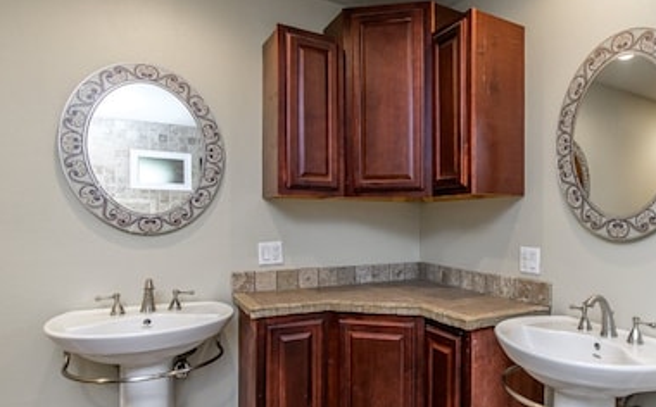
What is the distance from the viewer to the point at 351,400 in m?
1.95

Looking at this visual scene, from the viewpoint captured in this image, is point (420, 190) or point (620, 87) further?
point (420, 190)

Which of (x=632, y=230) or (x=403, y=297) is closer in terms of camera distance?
(x=632, y=230)

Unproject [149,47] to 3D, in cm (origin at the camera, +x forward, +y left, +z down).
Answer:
(225, 77, -70)

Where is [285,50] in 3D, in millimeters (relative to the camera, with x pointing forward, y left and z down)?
(2173, 165, -702)

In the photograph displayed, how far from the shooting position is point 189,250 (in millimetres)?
2233

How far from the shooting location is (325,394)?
1.98 meters

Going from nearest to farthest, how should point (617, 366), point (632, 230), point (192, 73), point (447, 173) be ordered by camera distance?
point (617, 366) < point (632, 230) < point (447, 173) < point (192, 73)

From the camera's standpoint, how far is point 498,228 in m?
2.04

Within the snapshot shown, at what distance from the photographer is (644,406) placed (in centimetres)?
129

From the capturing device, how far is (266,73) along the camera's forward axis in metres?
2.36

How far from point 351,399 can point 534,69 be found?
1724 millimetres

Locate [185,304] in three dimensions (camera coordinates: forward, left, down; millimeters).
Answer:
(2168, 636, 485)

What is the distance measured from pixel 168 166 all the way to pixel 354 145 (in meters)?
0.87

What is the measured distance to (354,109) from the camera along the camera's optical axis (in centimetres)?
222

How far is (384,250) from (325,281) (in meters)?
0.41

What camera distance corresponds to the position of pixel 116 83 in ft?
7.08

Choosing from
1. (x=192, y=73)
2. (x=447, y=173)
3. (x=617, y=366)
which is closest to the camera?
(x=617, y=366)

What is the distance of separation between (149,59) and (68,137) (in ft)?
1.62

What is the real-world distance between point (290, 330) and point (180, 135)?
1051 millimetres

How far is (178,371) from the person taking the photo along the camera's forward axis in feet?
5.97

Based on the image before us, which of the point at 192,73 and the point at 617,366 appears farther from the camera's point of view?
the point at 192,73

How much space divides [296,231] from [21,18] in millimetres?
1407
